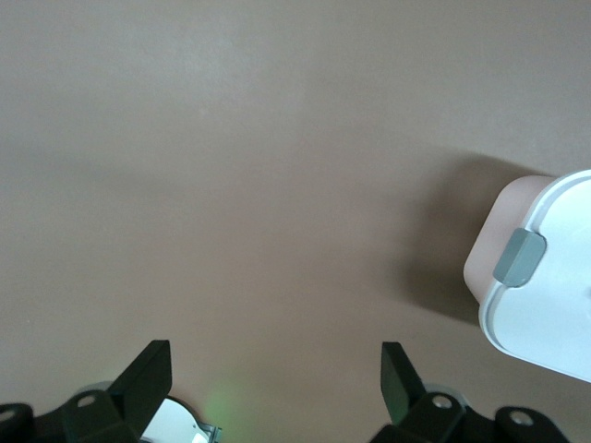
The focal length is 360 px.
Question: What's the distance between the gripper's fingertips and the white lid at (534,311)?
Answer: 384 millimetres

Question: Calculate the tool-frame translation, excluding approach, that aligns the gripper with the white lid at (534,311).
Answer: right 287 millimetres / down 61 millimetres

